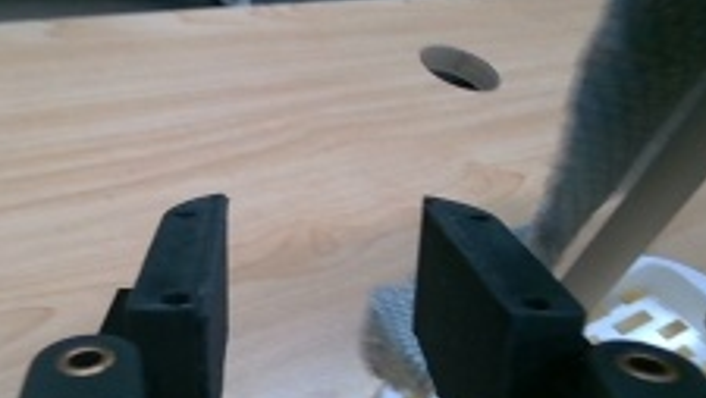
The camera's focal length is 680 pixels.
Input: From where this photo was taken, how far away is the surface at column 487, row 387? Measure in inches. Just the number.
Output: 3.2
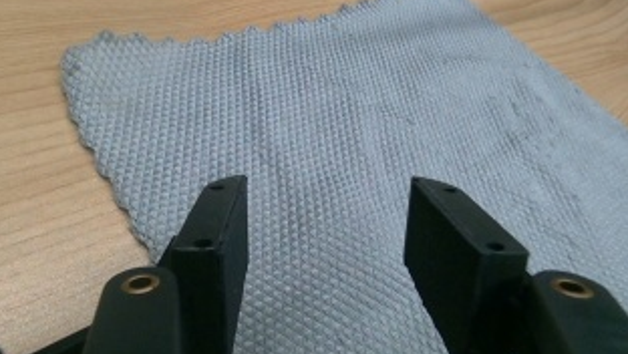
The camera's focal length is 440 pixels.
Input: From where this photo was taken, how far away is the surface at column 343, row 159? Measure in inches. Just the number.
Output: 6.9
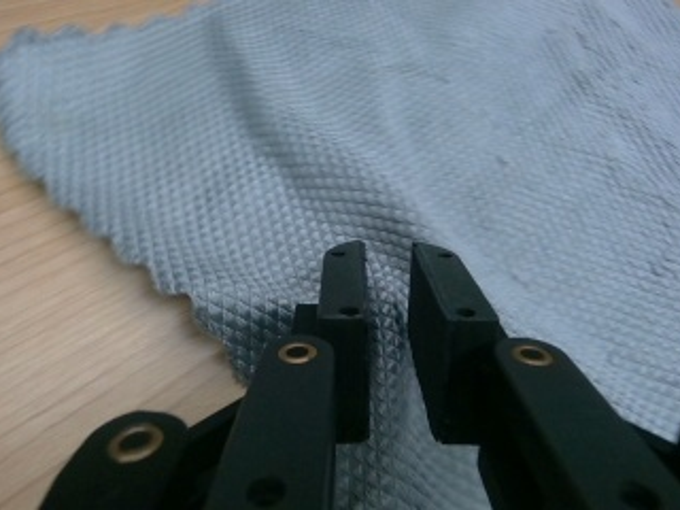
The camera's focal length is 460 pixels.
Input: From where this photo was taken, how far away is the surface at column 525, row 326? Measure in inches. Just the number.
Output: 5.6
